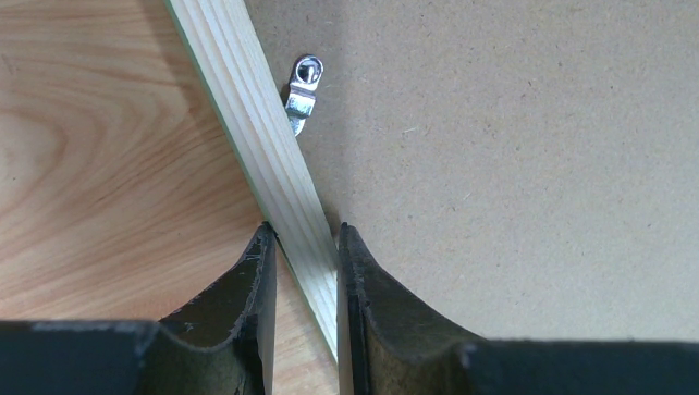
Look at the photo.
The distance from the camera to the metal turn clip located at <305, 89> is 13.0 cm.
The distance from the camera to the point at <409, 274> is 17.9 cm.
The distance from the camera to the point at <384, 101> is 14.2 cm.
